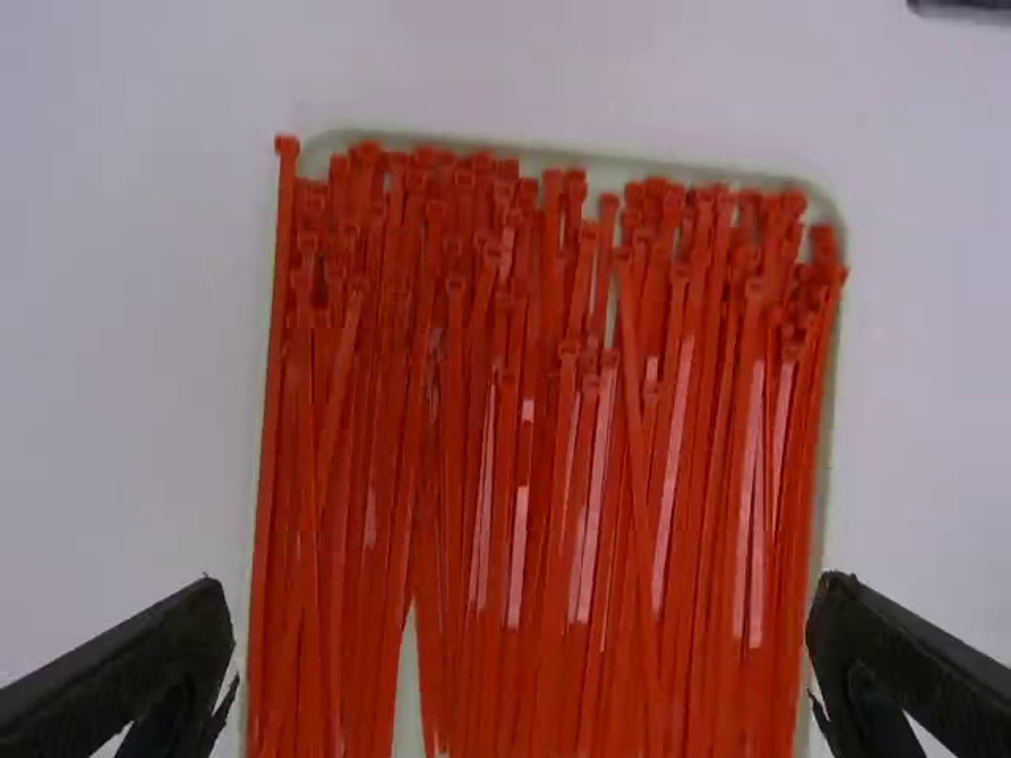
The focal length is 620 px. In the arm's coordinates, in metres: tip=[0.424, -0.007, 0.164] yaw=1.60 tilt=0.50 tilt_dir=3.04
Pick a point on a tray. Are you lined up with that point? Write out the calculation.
Tray: at (569, 153)
Going straight down, the gripper lands at: (492, 478)
Offset right in the picture ≈ 0.035 m
Offset up in the picture ≈ 0.149 m
Picture right, in the arm's axes = (cos(yaw), sin(yaw)) = (cos(1.60), sin(1.60)) = (-0.029, 1.000)
Picture up, in the arm's axes = (-sin(yaw), cos(yaw)) = (-1.000, -0.029)
Move = offset right * picture right + offset up * picture up = 0.035 * (-0.029, 1.000) + 0.149 * (-1.000, -0.029) = (-0.150, 0.031) m
Target = tip + move = (0.424, -0.007) + (-0.150, 0.031) = (0.274, 0.024) m
Length of the move = sqrt((-0.150)^2 + 0.031^2) = 0.153 m
Lined up (within 0.02 m)? 0.153 >= 0.02, so no
